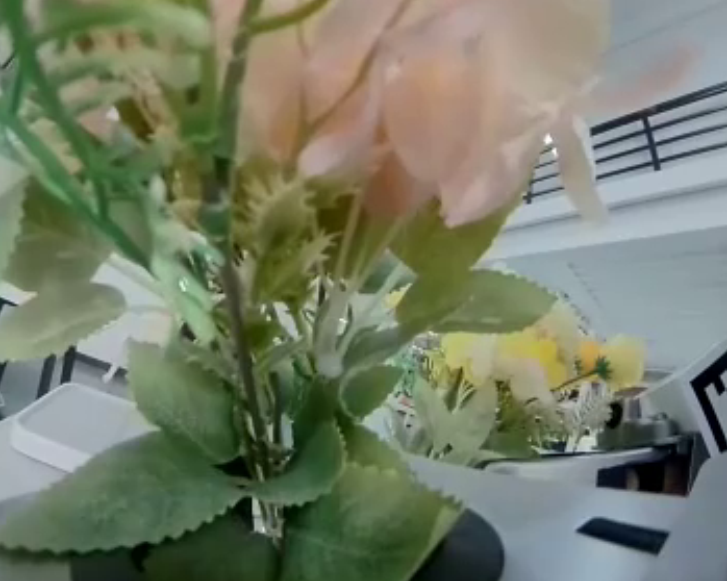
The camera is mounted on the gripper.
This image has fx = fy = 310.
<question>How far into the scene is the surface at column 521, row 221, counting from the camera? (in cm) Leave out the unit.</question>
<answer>295.4</answer>
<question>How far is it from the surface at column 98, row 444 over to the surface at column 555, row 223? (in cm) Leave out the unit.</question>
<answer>325.8</answer>
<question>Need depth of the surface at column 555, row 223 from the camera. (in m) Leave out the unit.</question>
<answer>2.711</answer>
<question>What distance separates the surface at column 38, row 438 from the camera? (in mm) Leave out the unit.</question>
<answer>186</answer>
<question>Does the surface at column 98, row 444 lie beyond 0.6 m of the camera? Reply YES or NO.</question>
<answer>NO.</answer>
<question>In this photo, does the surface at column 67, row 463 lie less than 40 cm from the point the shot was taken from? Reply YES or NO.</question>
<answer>YES.</answer>
